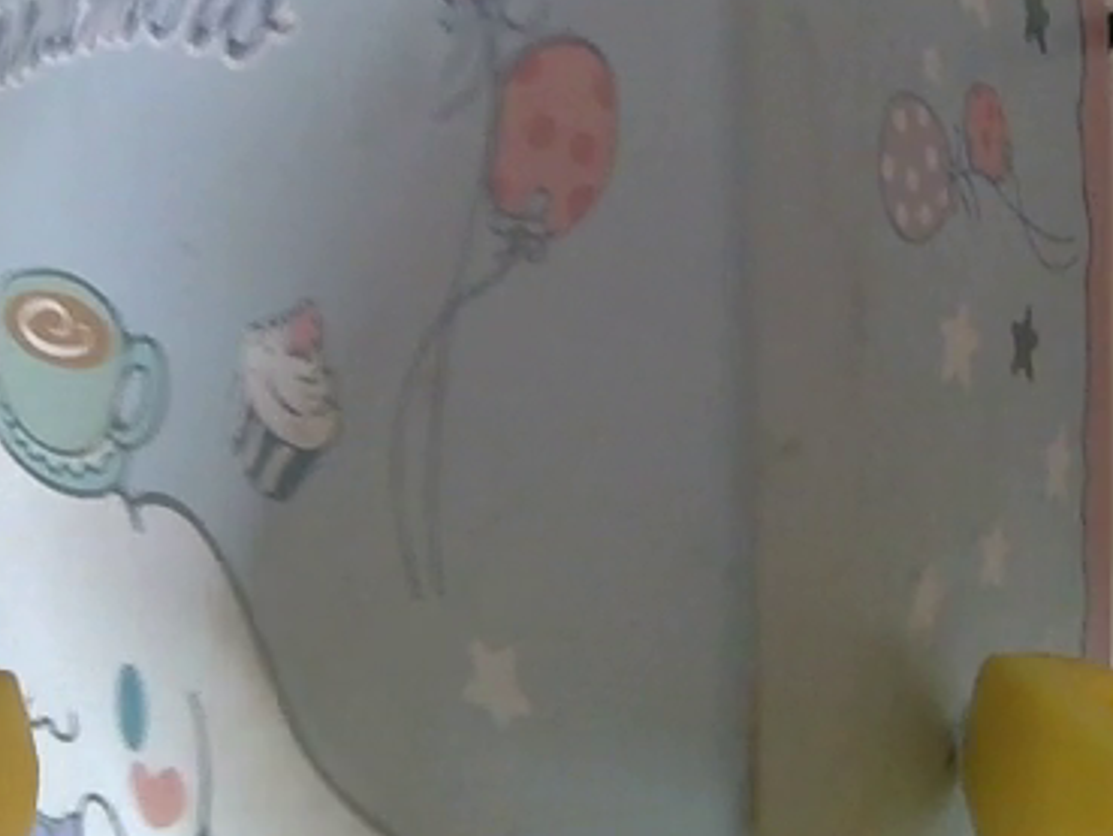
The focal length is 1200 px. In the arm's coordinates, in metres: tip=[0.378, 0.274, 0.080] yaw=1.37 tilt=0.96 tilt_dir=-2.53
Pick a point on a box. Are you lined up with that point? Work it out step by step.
Box: at (502, 333)
Going straight down, the gripper lands at: (496, 724)
Gap right in the image ≈ 0.012 m
Gap up in the image ≈ 0.029 m
Image right, in the arm's axes = (cos(yaw), sin(yaw)) = (cos(1.37), sin(1.37)) = (0.199, 0.980)
Image up, in the arm's axes = (-sin(yaw), cos(yaw)) = (-0.980, 0.199)
Move = gap right * image right + gap up * image up = 0.012 * (0.199, 0.980) + 0.029 * (-0.980, 0.199) = (-0.026, 0.018) m
Target = tip + move = (0.378, 0.274) + (-0.026, 0.018) = (0.352, 0.292) m
Distance to move = sqrt((-0.026)^2 + 0.018^2) = 0.032 m
Lined up (within 0.02 m)? 0.032 >= 0.02, so no
